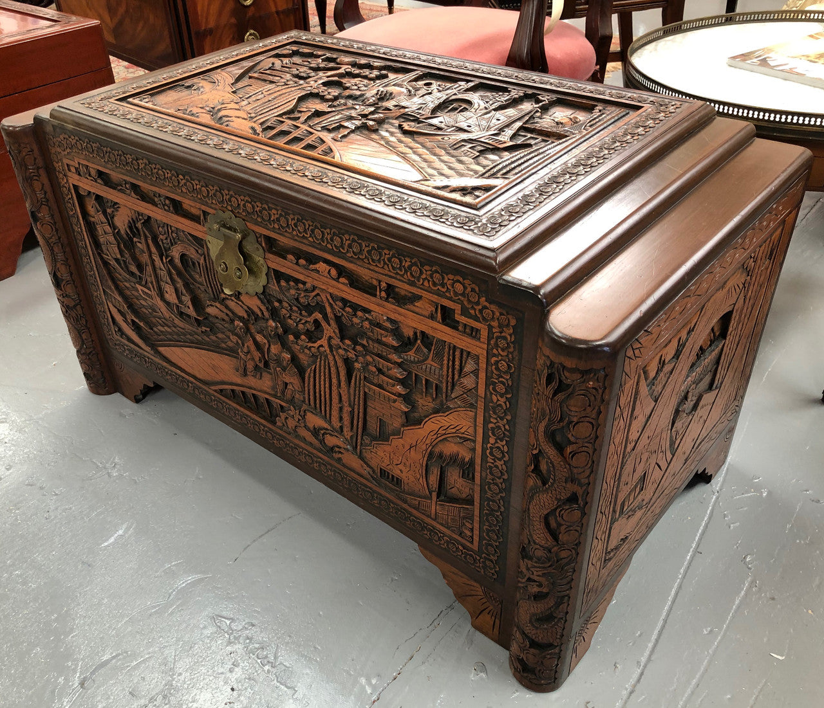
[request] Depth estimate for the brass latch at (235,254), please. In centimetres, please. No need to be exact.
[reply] 147 cm
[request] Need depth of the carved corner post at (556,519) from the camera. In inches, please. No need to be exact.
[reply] 50 in
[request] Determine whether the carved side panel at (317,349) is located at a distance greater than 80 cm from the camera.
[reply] Yes
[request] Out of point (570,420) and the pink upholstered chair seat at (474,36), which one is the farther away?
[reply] The pink upholstered chair seat at (474,36)
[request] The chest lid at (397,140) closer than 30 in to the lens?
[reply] No
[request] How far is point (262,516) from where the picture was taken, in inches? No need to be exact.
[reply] 66 in
